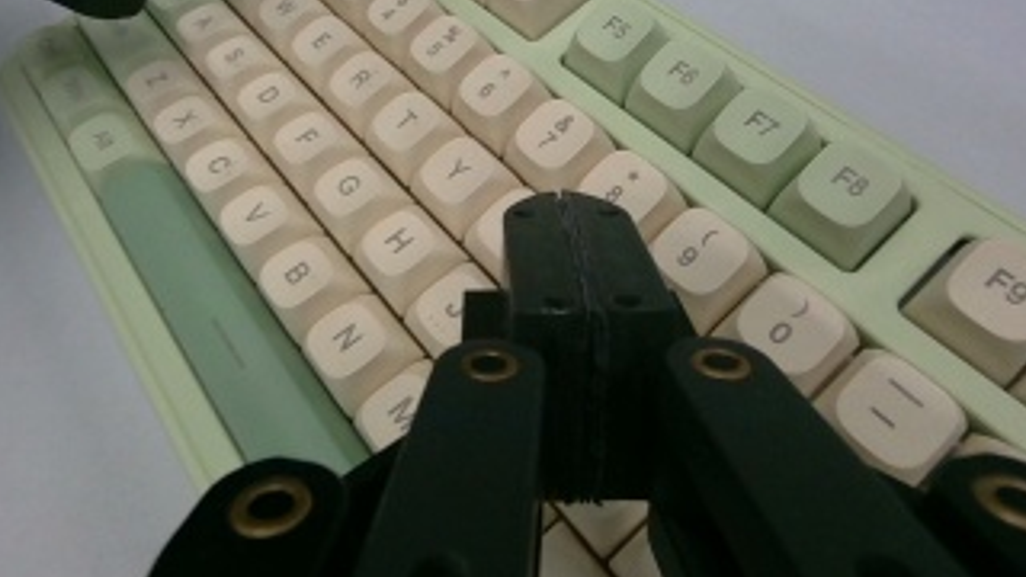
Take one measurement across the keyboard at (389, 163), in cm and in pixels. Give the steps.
Physical size ≈ 22.6 cm
Edges: (19, 137), (991, 207)
Apparent size = √((991 − 19)² + (207 − 137)²) = 975 px
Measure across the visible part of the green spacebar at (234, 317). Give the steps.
Physical size ≈ 1.8 cm
Edges: (186, 351), (262, 298)
Apparent size = √((262 − 186)² + (351 − 298)²) = 93 px
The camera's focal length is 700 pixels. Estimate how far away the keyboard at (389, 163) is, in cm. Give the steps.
Depth = focal length × physical size / apparent size = 700 × 22.6 / 975 = 16.2 cm
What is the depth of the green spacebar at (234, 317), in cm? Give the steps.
Depth = focal length × physical size / apparent size = 700 × 1.8 / 93 = 13.5 cm
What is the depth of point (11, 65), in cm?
20.3
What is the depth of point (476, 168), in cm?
14.4
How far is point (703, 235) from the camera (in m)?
0.124
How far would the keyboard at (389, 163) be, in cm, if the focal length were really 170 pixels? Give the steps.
Depth = focal length × physical size / apparent size = 170 × 22.6 / 975 = 3.9 cm
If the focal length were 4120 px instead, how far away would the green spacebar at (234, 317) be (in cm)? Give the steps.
Depth = focal length × physical size / apparent size = 4120 × 1.8 / 93 = 79.7 cm
